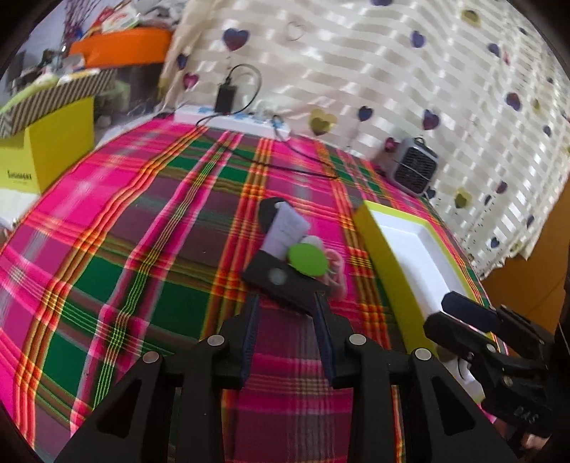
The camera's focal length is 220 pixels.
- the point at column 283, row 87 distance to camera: 0.424 meters
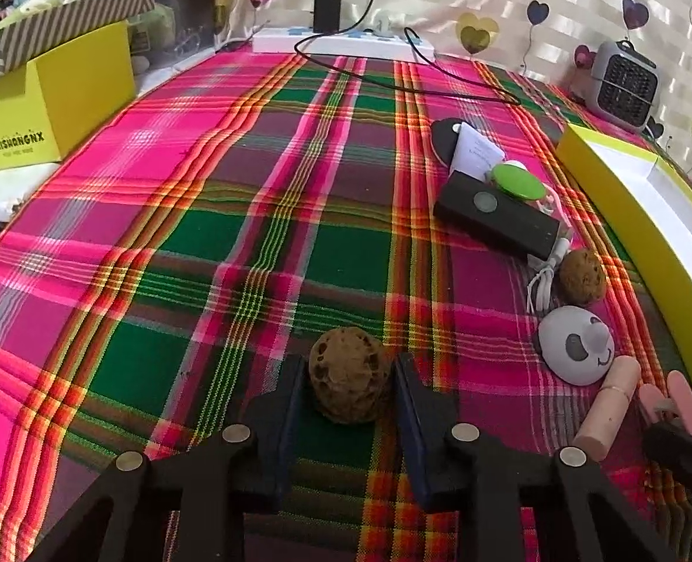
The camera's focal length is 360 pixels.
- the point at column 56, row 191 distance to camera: 0.193 meters
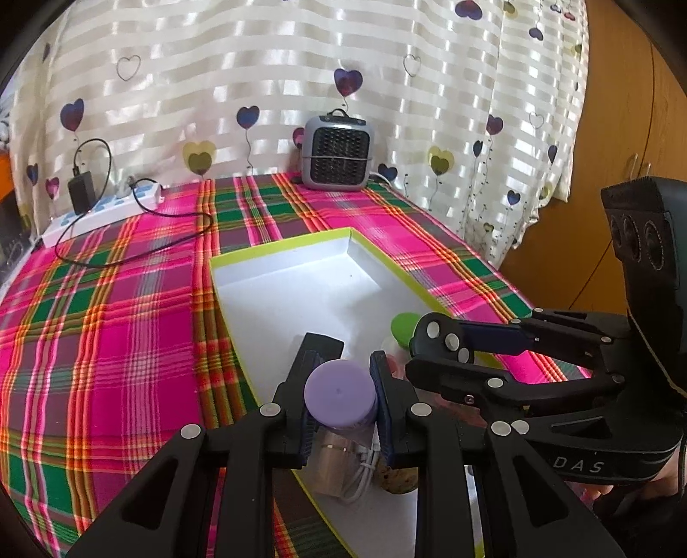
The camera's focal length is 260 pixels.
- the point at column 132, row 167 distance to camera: 0.328 meters
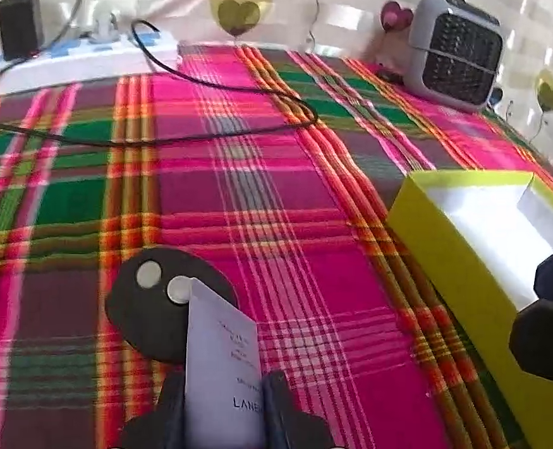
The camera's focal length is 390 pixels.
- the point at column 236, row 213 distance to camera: 0.197 meters
